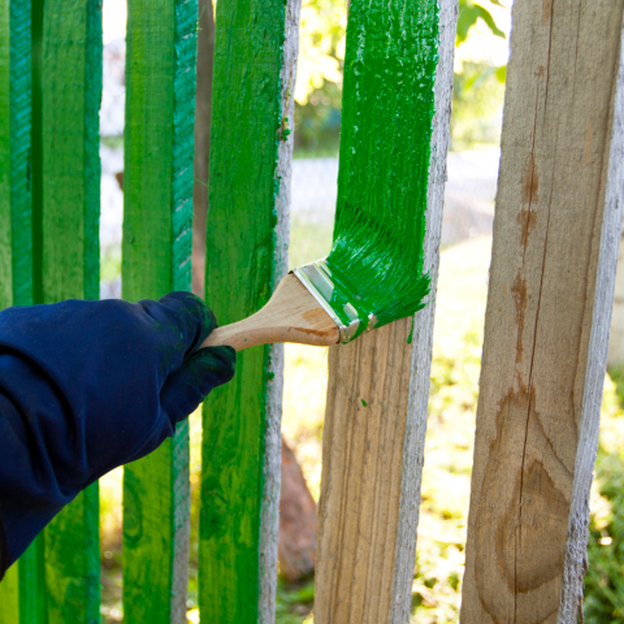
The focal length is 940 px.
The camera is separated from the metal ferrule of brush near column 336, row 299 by 620 millimeters.
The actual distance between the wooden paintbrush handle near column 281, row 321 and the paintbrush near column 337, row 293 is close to 42 millimeters.
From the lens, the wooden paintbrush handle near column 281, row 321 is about 623 millimeters away.
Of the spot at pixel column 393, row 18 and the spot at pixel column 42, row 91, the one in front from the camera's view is the spot at pixel column 393, row 18.
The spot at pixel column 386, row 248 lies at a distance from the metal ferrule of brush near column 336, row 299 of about 55 millimeters.
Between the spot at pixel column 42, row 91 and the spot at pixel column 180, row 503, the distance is 385 millimeters.
